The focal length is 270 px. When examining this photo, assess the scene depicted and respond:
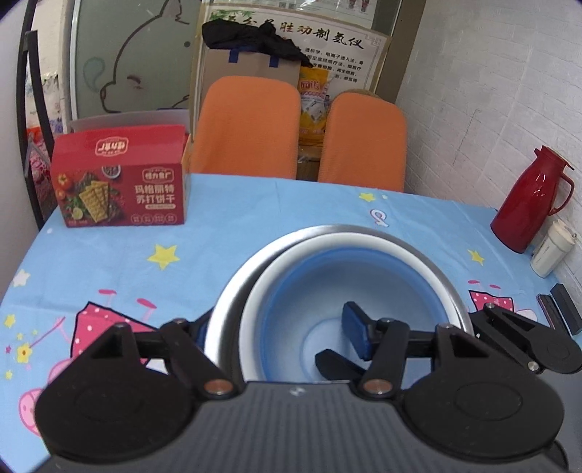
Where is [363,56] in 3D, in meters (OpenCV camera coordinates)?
(0.325, -0.951, 1.126)

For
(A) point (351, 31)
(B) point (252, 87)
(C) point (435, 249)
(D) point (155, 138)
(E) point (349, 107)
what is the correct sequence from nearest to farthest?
(D) point (155, 138), (C) point (435, 249), (B) point (252, 87), (E) point (349, 107), (A) point (351, 31)

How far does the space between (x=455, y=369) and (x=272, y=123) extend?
35.94 inches

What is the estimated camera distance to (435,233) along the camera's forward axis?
0.53 meters

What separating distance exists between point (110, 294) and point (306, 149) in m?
1.13

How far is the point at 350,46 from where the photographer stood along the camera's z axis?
42.62 inches

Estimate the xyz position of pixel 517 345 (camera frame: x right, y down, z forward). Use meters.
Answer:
(0.122, 0.058, 0.107)

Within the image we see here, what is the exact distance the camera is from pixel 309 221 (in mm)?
473

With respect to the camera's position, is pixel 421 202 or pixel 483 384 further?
pixel 421 202

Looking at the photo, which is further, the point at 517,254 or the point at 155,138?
the point at 517,254

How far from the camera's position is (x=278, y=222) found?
45.2 centimetres

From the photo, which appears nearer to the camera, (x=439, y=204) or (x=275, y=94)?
(x=439, y=204)

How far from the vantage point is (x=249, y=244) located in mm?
399

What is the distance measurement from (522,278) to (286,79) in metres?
1.13

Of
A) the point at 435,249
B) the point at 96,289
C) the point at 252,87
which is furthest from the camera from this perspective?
the point at 252,87

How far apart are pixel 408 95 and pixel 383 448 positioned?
4.918 ft

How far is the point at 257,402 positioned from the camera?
0.06m

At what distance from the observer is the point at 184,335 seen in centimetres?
8.5

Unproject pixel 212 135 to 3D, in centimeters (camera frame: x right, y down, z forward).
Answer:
(-29.9, -36.3, 84.6)

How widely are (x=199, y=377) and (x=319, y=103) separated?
4.369 ft

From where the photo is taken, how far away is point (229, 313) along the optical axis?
0.11 metres

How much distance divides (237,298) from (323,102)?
130.4cm

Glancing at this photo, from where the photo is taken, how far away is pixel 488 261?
500 mm
